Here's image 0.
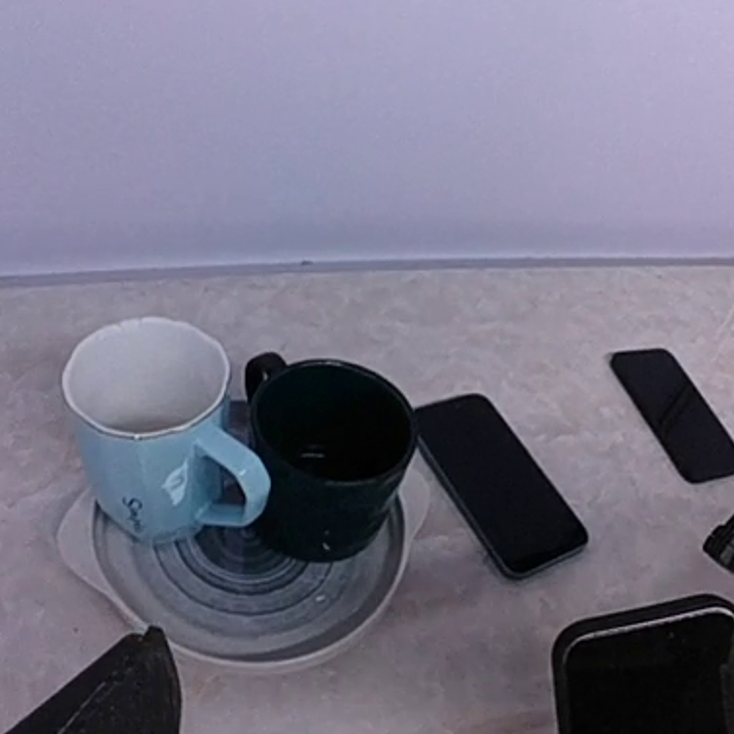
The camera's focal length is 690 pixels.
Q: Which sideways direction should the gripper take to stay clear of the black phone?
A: Left.
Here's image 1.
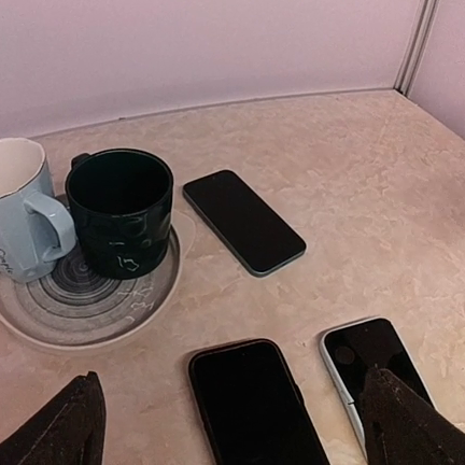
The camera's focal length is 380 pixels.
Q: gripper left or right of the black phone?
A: Left.
